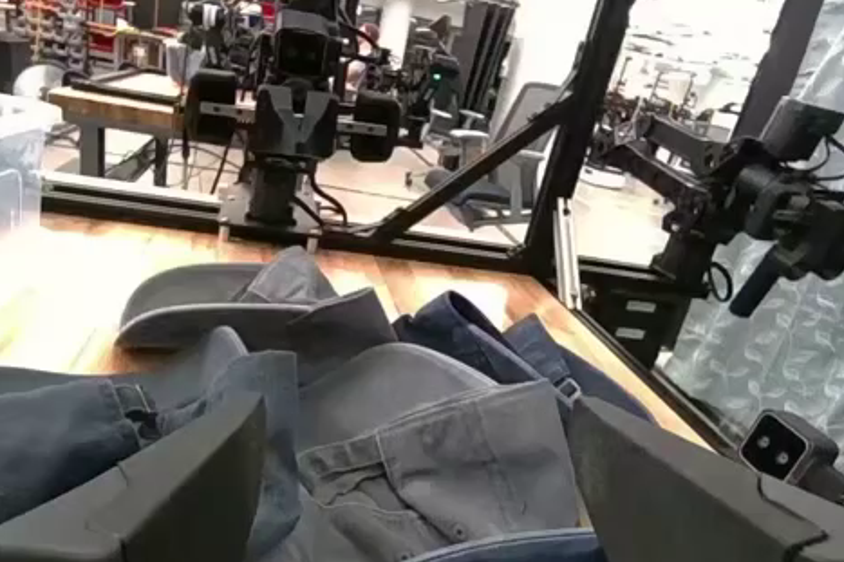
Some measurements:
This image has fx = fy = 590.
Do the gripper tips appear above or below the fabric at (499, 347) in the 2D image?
below
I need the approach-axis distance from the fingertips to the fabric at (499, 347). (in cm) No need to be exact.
27
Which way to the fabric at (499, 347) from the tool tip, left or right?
right
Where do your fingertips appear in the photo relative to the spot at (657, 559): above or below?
above
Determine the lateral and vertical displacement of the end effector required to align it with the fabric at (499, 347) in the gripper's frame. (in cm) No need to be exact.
right 7, then down 9
